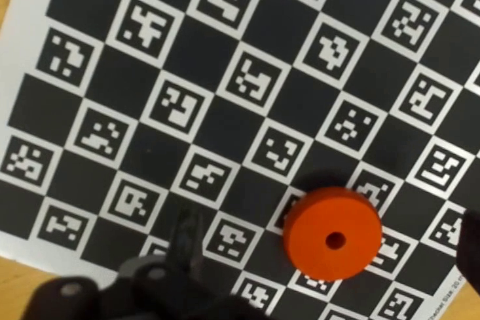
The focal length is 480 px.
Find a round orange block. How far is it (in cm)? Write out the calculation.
Position in the image: (334, 226)
Opposite edges: (283, 234), (381, 234)
Size in pixels = 381 - 283 = 98 px
Physical size ≈ 3.6 cm
Depth = focal length * physical size / size in pixels = 480 * 3.6 / 98 = 17.6 cm
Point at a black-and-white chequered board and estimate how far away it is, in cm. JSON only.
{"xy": [247, 62], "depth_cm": 16.4}
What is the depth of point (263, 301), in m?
0.198
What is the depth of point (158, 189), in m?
0.177
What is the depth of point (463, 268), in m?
0.157
